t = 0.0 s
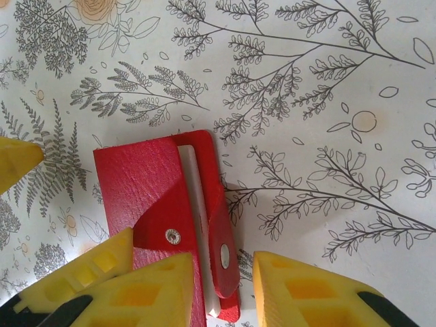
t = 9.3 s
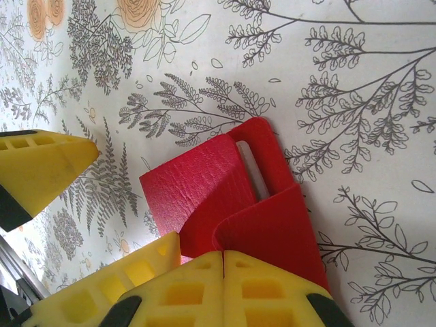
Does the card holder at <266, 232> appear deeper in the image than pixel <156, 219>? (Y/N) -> N
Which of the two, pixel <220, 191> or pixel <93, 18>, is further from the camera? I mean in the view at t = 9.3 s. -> pixel <93, 18>
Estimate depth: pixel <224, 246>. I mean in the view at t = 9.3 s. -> 9.6 centimetres
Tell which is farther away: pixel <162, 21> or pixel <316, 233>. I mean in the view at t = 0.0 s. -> pixel <162, 21>
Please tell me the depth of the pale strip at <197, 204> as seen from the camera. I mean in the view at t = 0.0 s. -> 13.8 centimetres
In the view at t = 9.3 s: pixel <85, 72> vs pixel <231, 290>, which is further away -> pixel <85, 72>
